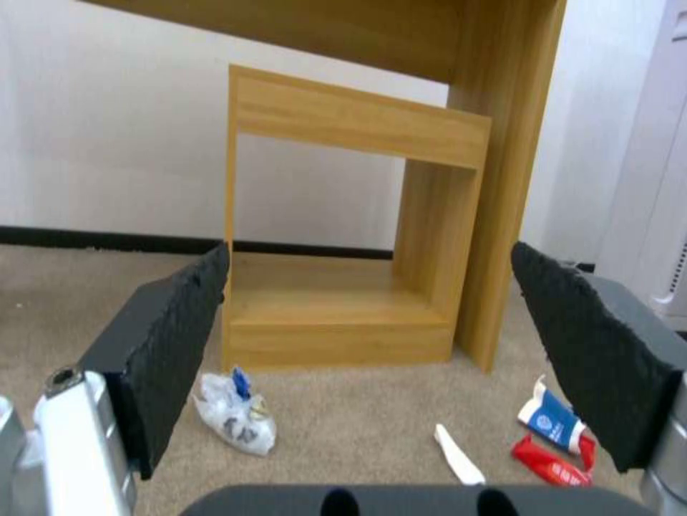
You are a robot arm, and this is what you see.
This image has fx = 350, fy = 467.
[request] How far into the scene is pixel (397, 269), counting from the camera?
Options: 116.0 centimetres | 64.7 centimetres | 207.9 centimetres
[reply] 116.0 centimetres
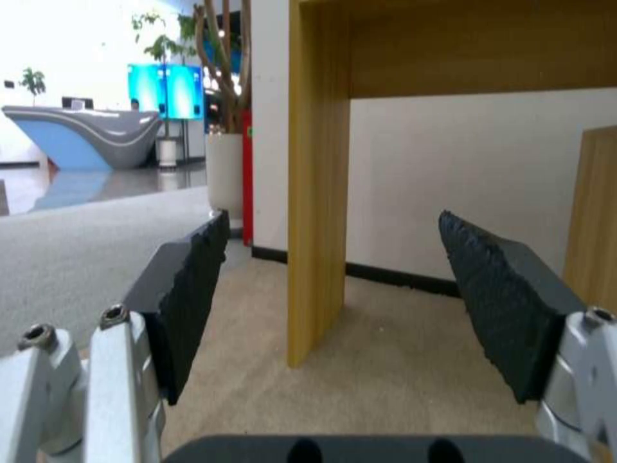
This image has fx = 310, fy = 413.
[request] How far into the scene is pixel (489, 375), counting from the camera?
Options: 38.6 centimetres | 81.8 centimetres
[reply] 81.8 centimetres
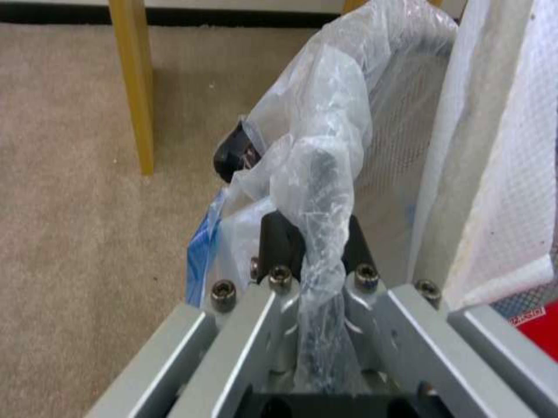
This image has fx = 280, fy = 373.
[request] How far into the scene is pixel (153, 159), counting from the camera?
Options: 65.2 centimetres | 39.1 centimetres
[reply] 65.2 centimetres
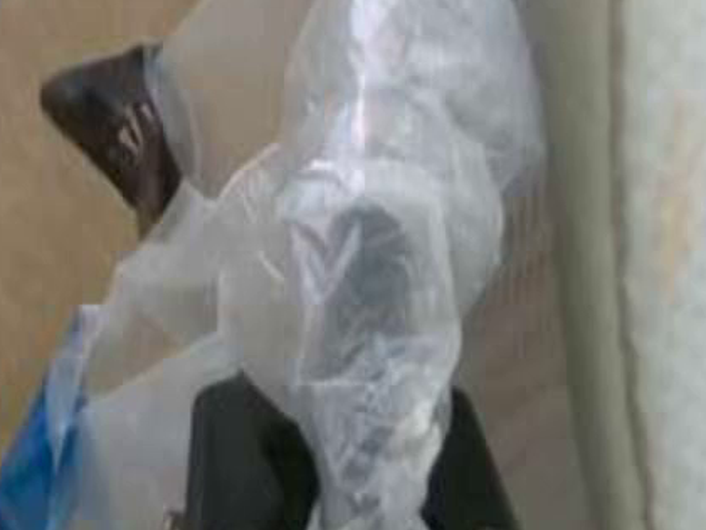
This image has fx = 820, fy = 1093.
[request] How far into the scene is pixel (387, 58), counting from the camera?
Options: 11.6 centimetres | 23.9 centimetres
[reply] 11.6 centimetres
